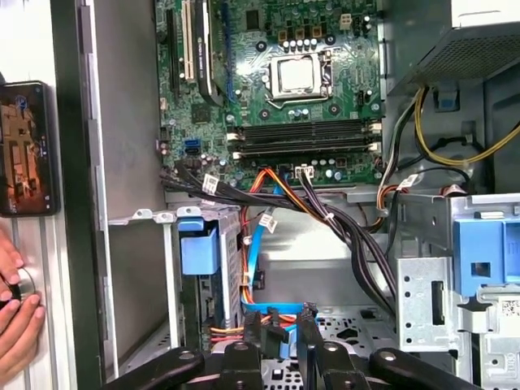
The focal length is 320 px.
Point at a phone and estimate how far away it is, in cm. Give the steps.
Location: (28, 154)
Edges: (29, 81), (29, 215)
Span in the image = 215 - 81 = 134 px
Actual span: about 16.5 cm
Distance = focal length * actual span / span in the image = 320 * 16.5 / 134 = 39.4 cm
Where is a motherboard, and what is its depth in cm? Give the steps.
Location: (270, 83)
Edges: (160, 94), (379, 94)
Span in the image = 379 - 160 = 219 px
Actual span: about 24.2 cm
Distance = focal length * actual span / span in the image = 320 * 24.2 / 219 = 35.4 cm
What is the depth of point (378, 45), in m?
0.338
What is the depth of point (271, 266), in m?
0.375
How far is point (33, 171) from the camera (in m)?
0.394
